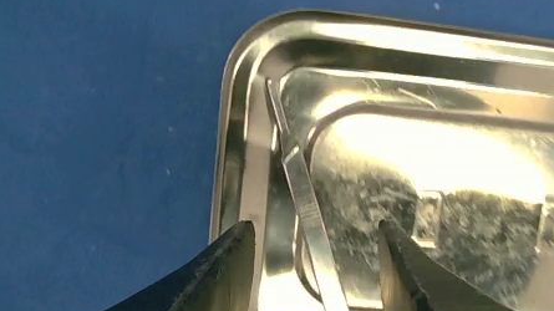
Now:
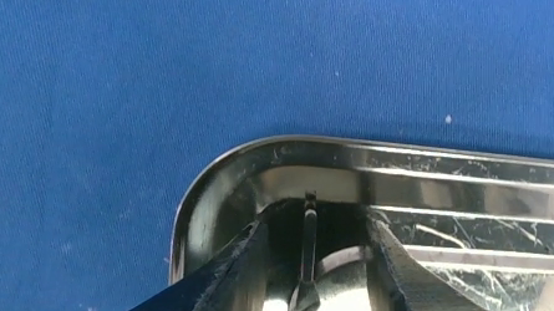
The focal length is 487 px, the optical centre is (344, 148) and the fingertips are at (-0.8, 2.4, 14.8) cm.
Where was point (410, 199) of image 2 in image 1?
[398, 67]
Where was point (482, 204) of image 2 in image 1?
[449, 73]
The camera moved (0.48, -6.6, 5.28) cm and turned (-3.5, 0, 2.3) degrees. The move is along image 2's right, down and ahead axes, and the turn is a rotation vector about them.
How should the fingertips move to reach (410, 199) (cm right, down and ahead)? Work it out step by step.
Same point in image 1: (398, 67)
Lens distortion: small
Corrected for the turn = (398, 67) rotated by (3.5, 0, -2.3) degrees = (395, 34)
Parallax in y = 34 - 199 = -165 px
Pixels from centre = 34 - 148 = -114 px
Depth = (focal length * move down - pixels from centre * move ahead) / parallax = (487 * (-6.6) - (-114) * 5.28) / (-165) = (-3214.2 - (-601.92)) / (-165) = -2612.28 / (-165) = 15.8 cm
Right of the camera = (x - centre x) * depth / focal length = (410 - 344) * 15.8 / 487 = 2.1 cm
Down from the camera = (y - centre y) * depth / focal length = (199 - 148) * 15.8 / 487 = 1.7 cm
Offset = (right, down, depth) - fingertips = (2.1, 1.7, 15.8) - (-0.8, 2.4, 14.8) = (2.9, -0.7, 1.0) cm
Between the fingers? maybe
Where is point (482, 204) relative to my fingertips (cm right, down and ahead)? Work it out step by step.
Same point in image 1: (449, 73)
Lens distortion: small
Corrected for the turn = (449, 73) rotated by (3.5, 0, -2.3) degrees = (446, 38)
Parallax in y = 38 - 204 = -166 px
Pixels from centre = 38 - 148 = -110 px
Depth = (focal length * move down - pixels from centre * move ahead) / parallax = (487 * (-6.6) - (-110) * 5.28) / (-166) = (-3214.2 - (-580.8)) / (-166) = -2633.4 / (-166) = 15.9 cm
Right of the camera = (x - centre x) * depth / focal length = (482 - 344) * 15.9 / 487 = 4.5 cm
Down from the camera = (y - centre y) * depth / focal length = (204 - 148) * 15.9 / 487 = 1.8 cm
Offset = (right, down, depth) - fingertips = (4.5, 1.8, 15.9) - (-0.8, 2.4, 14.8) = (5.3, -0.6, 1.1) cm
Between the fingers? no
